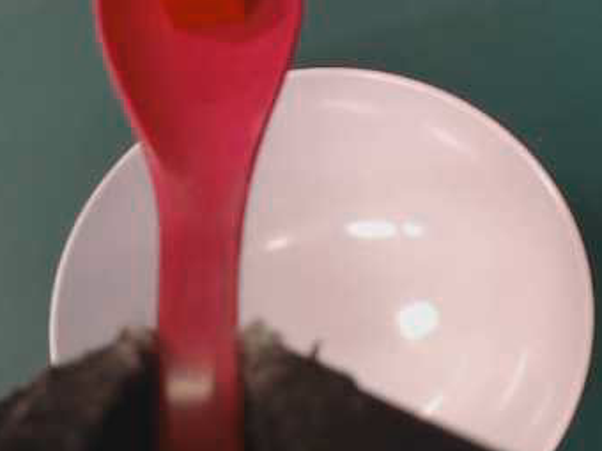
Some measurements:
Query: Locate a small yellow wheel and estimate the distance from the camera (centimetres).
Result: This photo doesn't show any small yellow wheel.
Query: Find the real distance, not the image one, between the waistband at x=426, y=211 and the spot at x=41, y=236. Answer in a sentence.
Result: I'd need a view that shows the waistband, and this one doesn't.
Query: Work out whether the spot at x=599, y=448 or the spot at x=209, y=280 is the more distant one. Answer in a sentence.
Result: The spot at x=599, y=448 is more distant.
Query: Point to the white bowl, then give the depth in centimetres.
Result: x=431, y=273, 37.1 cm
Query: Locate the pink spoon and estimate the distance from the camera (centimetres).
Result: x=199, y=209, 14.6 cm
